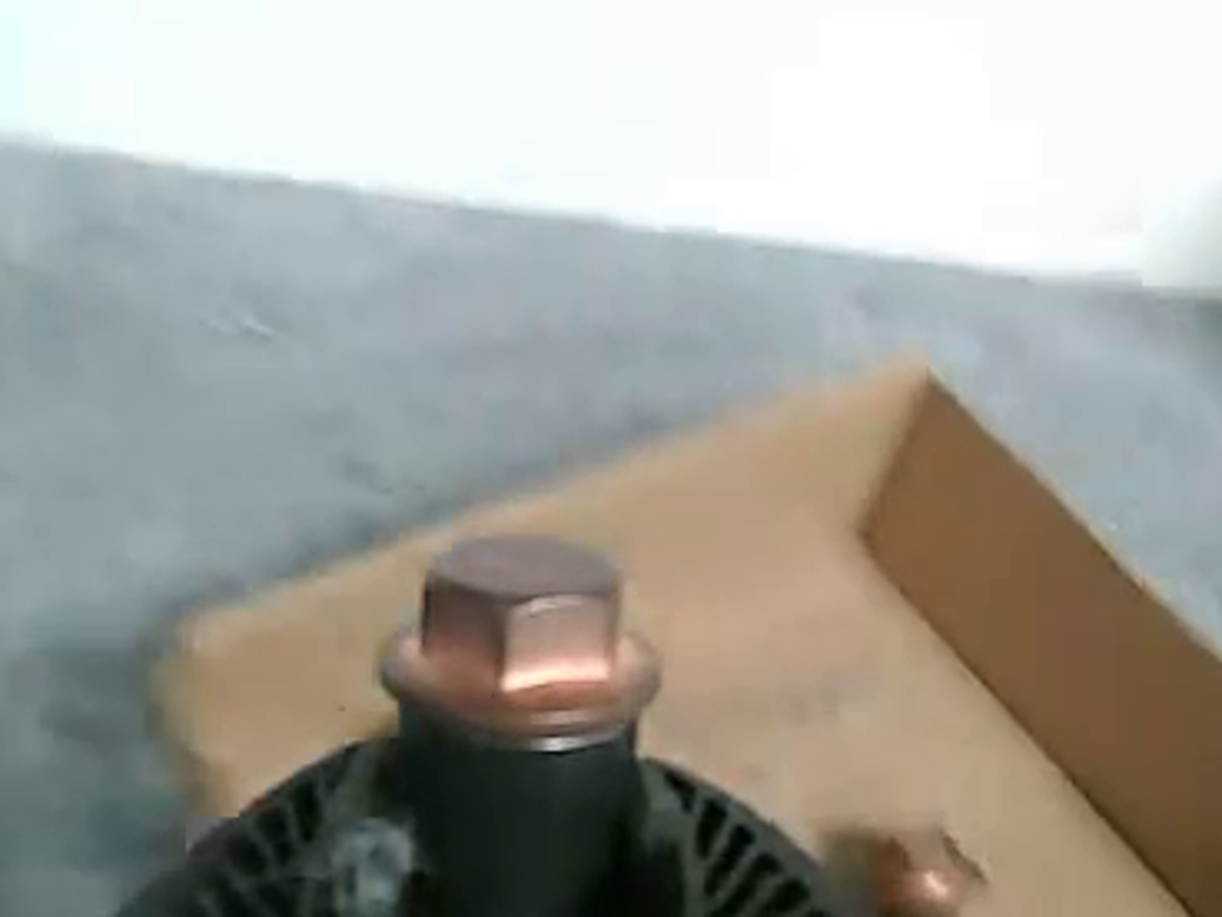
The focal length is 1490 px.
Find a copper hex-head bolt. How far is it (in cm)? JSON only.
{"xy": [516, 649], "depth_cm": 10.1}
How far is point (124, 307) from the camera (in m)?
0.326
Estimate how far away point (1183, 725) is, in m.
0.266
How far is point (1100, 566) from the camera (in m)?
0.271
